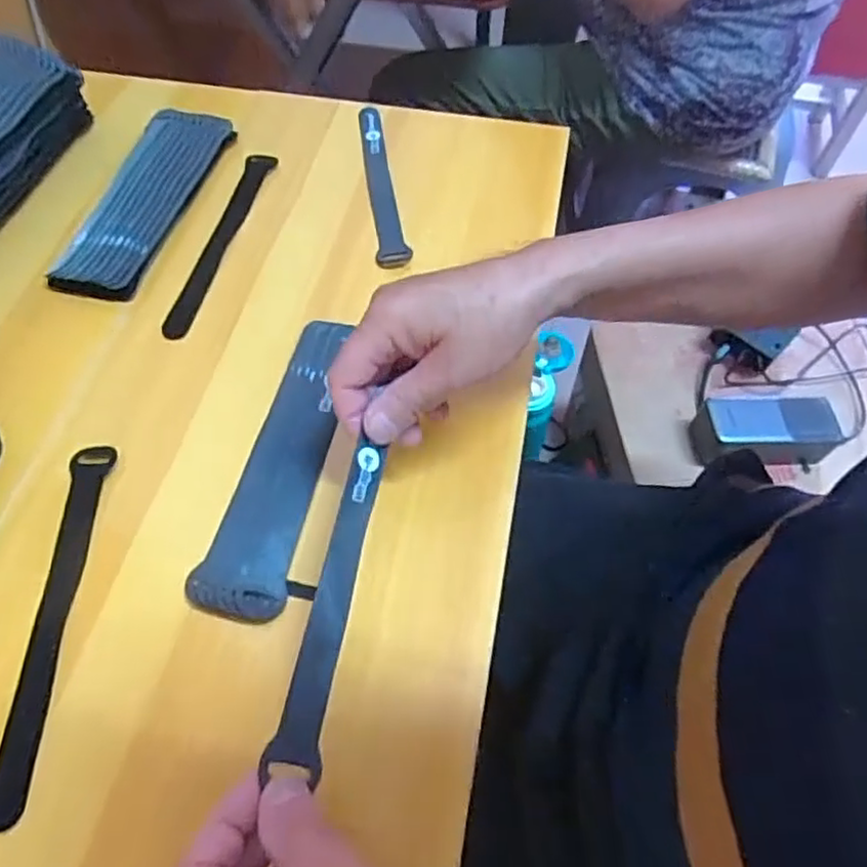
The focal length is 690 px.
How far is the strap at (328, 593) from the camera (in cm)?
33.7
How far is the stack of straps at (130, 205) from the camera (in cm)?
56.1
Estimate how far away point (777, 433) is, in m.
0.678
